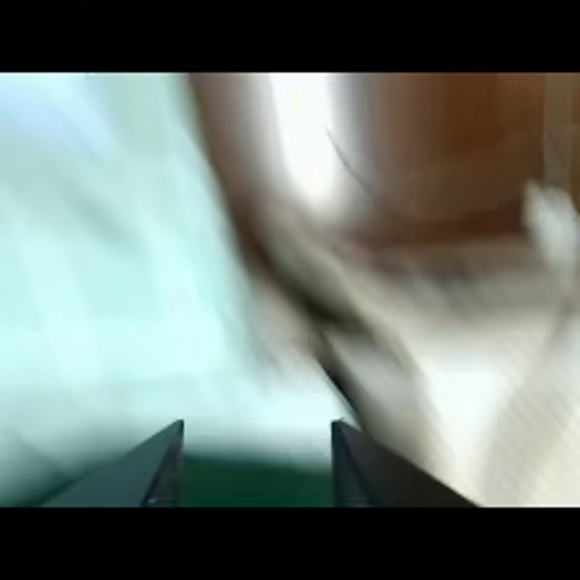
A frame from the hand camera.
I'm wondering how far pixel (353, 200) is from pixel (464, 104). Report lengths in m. 0.080 m
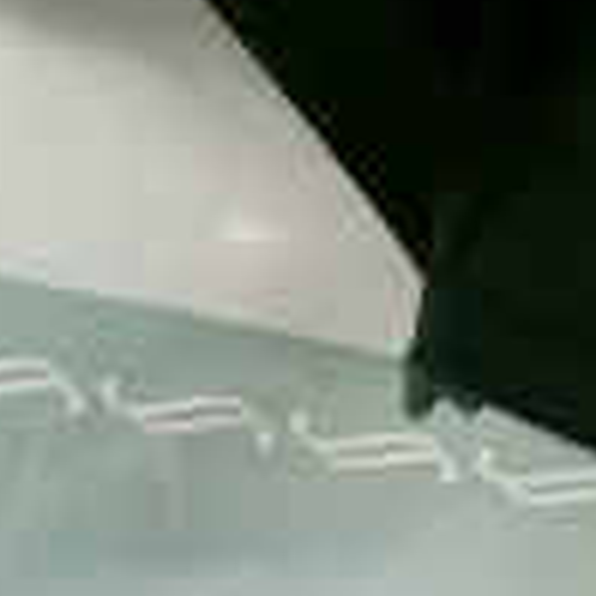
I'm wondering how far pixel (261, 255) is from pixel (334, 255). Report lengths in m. 0.013 m
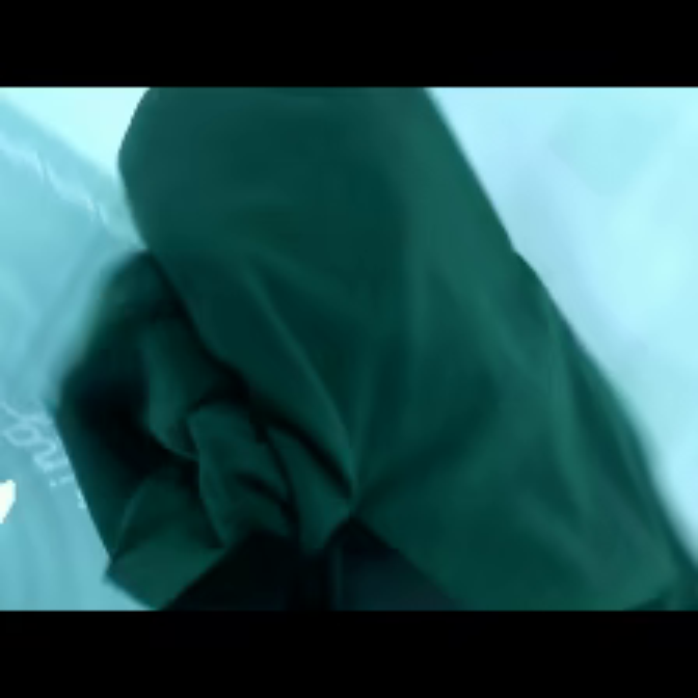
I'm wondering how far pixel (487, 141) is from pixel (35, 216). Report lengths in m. 0.224 m
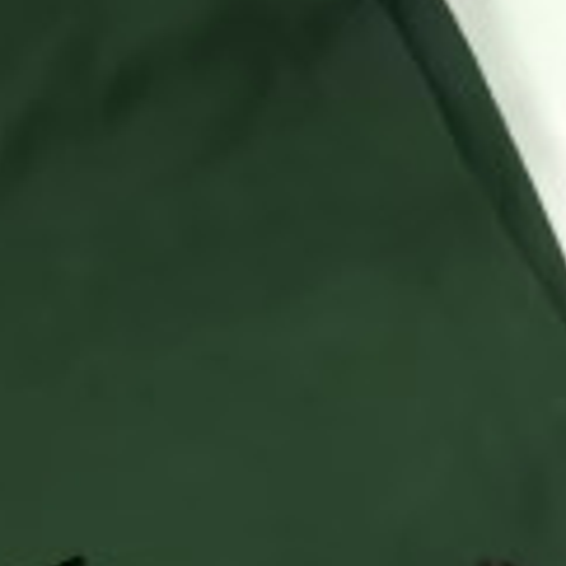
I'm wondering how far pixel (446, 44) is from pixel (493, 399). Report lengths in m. 0.077 m
